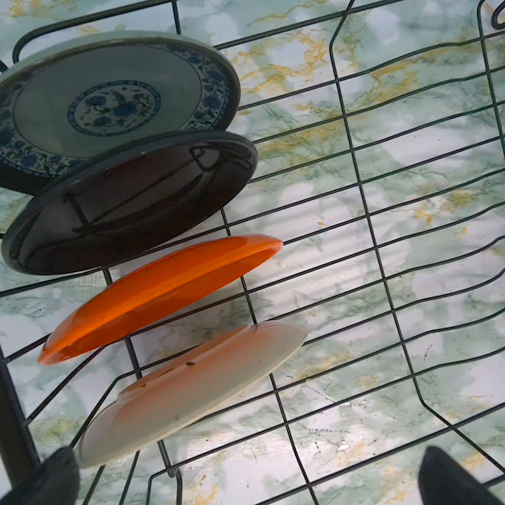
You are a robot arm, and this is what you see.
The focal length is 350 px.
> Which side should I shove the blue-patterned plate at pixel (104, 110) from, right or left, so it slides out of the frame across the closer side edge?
right
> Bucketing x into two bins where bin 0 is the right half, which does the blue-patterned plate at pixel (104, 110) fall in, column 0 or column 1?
column 1
